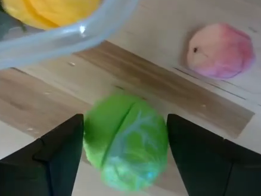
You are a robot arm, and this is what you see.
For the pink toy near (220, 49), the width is 1.3 inches.
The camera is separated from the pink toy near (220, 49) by 3.7 inches.
